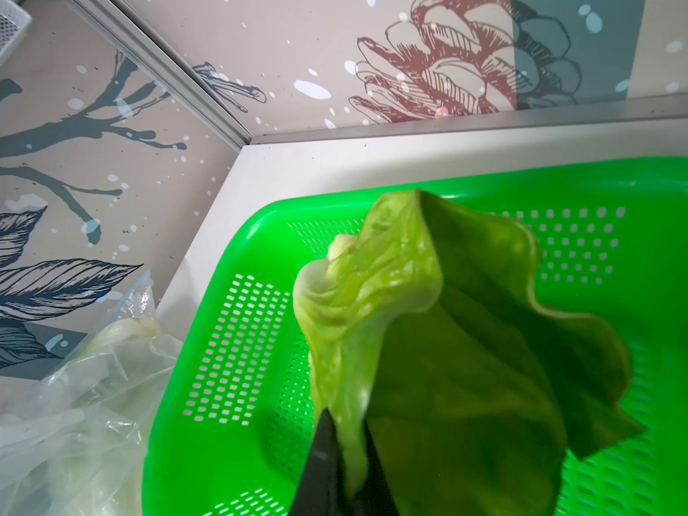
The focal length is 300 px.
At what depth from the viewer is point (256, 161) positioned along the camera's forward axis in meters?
0.560

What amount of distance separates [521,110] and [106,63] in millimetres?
632

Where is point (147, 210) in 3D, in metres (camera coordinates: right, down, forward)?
(-0.386, -0.088, 0.570)

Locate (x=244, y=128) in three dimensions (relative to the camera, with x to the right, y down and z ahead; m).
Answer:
(-0.219, -0.266, 0.644)

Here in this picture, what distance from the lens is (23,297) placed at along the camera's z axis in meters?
0.466

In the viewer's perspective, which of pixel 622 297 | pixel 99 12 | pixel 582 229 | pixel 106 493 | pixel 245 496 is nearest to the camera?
pixel 582 229

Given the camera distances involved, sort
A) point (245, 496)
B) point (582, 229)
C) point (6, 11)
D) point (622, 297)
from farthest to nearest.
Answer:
point (6, 11) → point (245, 496) → point (622, 297) → point (582, 229)

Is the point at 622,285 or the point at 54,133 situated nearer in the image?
the point at 622,285

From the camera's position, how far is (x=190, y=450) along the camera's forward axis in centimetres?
26.4

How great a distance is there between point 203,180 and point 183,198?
56mm

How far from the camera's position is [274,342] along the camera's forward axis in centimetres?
33.2

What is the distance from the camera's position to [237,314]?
307 mm

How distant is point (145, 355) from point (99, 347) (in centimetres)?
6.4

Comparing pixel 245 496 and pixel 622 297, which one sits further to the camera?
pixel 245 496

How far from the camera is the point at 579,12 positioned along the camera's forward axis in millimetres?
241

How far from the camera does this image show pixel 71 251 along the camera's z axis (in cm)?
49.9

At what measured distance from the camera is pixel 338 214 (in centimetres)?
24.7

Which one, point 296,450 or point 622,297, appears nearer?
point 622,297

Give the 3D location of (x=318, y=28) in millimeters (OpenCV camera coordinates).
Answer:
(-31, -264, 361)

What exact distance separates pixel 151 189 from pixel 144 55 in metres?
0.215

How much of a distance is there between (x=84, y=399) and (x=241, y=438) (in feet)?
0.698

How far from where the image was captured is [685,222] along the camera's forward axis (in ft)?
0.453

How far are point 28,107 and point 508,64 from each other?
652 millimetres
